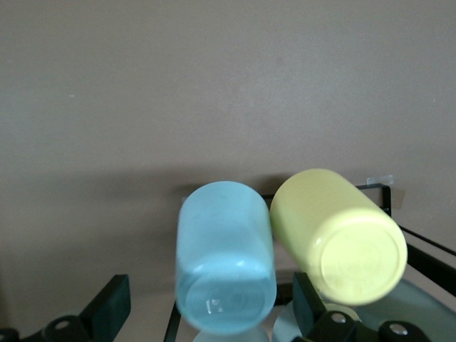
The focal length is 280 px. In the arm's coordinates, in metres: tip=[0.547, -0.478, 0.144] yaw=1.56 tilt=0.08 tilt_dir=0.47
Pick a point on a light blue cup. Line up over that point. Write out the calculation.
Light blue cup: at (226, 266)
Spot straight below the gripper: (212, 278)
Offset right in the image ≈ 0.008 m
Offset up in the image ≈ 0.010 m
Image right, in the arm's axes = (cos(yaw), sin(yaw)) = (cos(1.56), sin(1.56)) = (0.011, 1.000)
Image up, in the arm's axes = (-sin(yaw), cos(yaw)) = (-1.000, 0.011)
Move = offset right × image right + offset up × image up = 0.008 × (0.011, 1.000) + 0.010 × (-1.000, 0.011) = (-0.010, 0.008) m
New position = tip + move = (0.547, -0.478) + (-0.010, 0.008) = (0.537, -0.470) m
Distance to move = √((-0.010)² + 0.008²) = 0.013 m
Lined up before the move (within 0.02 m)? 0.013 < 0.02, so yes
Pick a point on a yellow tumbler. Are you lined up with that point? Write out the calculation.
Yellow tumbler: at (341, 238)
Spot straight below the gripper: (212, 278)
Offset right in the image ≈ 0.074 m
Offset up in the image ≈ 0.026 m
Image right, in the arm's axes = (cos(yaw), sin(yaw)) = (cos(1.56), sin(1.56)) = (0.011, 1.000)
Image up, in the arm's axes = (-sin(yaw), cos(yaw)) = (-1.000, 0.011)
Move = offset right × image right + offset up × image up = 0.074 × (0.011, 1.000) + 0.026 × (-1.000, 0.011) = (-0.025, 0.074) m
New position = tip + move = (0.547, -0.478) + (-0.025, 0.074) = (0.522, -0.404) m
Distance to move = √((-0.025)² + 0.074²) = 0.078 m
Lined up (within 0.02 m)? 0.078 ≥ 0.02, so no
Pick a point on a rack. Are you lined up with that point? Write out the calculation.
Rack: at (382, 189)
Spot straight below the gripper: (212, 278)
Offset right in the image ≈ 0.191 m
Offset up in the image ≈ 0.016 m
Image right, in the arm's axes = (cos(yaw), sin(yaw)) = (cos(1.56), sin(1.56)) = (0.011, 1.000)
Image up, in the arm's axes = (-sin(yaw), cos(yaw)) = (-1.000, 0.011)
Move = offset right × image right + offset up × image up = 0.191 × (0.011, 1.000) + 0.016 × (-1.000, 0.011) = (-0.014, 0.191) m
New position = tip + move = (0.547, -0.478) + (-0.014, 0.191) = (0.533, -0.287) m
Distance to move = √((-0.014)² + 0.191²) = 0.192 m
Lined up (within 0.02 m)? 0.192 ≥ 0.02, so no
